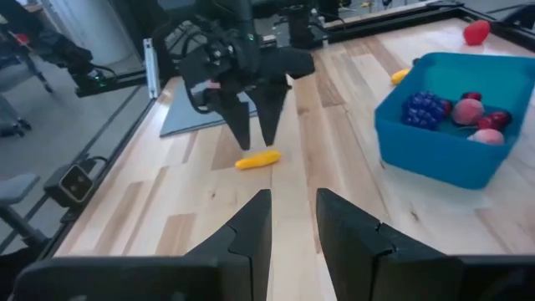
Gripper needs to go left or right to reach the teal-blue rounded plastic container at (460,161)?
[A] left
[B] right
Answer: B
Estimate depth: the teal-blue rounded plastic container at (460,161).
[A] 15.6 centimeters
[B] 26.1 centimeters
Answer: B
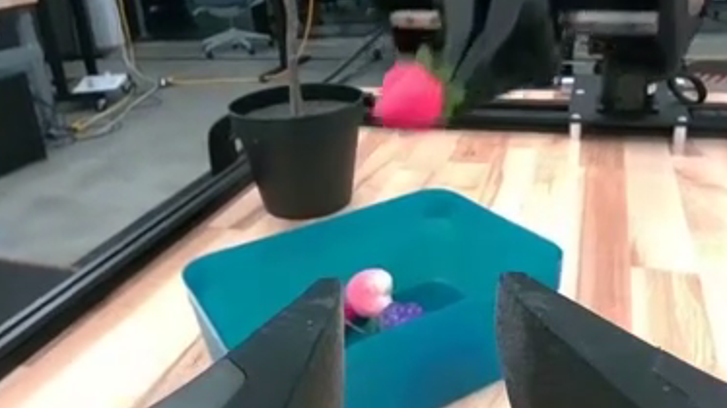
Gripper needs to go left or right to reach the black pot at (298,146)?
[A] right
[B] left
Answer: B
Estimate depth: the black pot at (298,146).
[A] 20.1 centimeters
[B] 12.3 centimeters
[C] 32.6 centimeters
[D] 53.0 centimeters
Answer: D
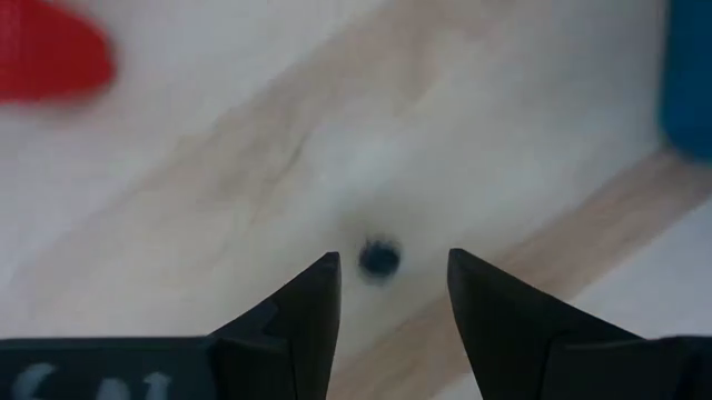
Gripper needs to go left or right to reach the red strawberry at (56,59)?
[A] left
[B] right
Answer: A
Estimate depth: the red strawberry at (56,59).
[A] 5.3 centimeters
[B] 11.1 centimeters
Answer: B
